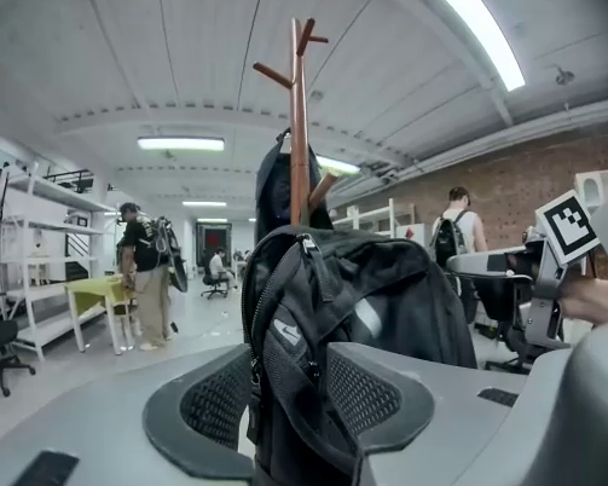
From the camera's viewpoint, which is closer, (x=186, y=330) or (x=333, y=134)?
(x=186, y=330)

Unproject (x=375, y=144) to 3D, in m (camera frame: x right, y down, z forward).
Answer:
(1.235, -1.683, 2.890)

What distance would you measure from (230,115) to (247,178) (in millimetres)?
2047

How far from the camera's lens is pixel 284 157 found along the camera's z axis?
34.2 cm

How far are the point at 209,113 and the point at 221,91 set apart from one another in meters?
0.369

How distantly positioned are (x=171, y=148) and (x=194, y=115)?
58.4 cm

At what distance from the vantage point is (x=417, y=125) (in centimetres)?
224.9

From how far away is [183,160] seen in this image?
9.646ft

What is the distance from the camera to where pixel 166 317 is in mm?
1669

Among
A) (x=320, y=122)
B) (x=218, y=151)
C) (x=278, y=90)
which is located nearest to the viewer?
(x=278, y=90)

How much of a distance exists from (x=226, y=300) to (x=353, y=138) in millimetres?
3842

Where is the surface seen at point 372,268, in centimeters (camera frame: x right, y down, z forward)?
(8.9, 3.3, 23.0)

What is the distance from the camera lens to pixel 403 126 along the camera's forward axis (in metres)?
2.337

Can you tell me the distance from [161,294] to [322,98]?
2963mm

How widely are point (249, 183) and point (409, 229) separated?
3.496m

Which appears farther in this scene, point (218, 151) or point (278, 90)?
point (218, 151)

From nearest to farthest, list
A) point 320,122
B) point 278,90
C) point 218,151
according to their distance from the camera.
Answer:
1. point 278,90
2. point 320,122
3. point 218,151

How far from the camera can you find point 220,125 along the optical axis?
2.022 meters

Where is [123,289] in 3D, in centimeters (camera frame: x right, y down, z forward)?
(-194.8, 48.4, 139.8)

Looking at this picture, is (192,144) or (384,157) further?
(384,157)

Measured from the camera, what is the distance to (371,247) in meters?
0.234

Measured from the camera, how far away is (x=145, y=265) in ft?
5.009

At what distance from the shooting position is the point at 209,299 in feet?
11.420
